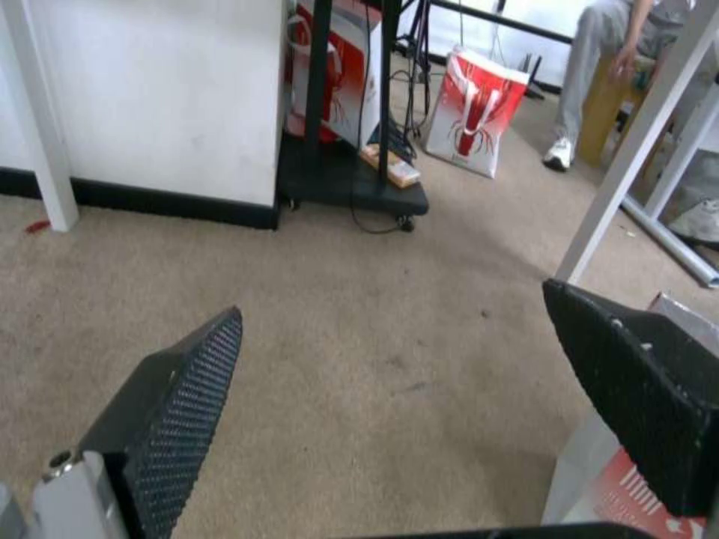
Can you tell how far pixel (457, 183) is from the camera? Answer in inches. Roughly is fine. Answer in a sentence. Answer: Pixel (457, 183) has a depth from the camera of 54 inches.
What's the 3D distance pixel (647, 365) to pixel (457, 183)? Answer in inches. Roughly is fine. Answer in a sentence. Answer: Between pixel (647, 365) and pixel (457, 183), the distance is 53 inches.
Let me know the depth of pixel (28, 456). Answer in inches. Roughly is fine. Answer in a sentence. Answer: The camera sees pixel (28, 456) at a depth of 19 inches.
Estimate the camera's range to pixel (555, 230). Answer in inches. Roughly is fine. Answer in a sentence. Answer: The camera sees pixel (555, 230) at a depth of 51 inches.
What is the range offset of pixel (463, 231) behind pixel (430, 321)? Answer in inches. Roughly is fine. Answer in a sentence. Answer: Measured from the camera, pixel (463, 231) sits behind pixel (430, 321) by 12 inches.
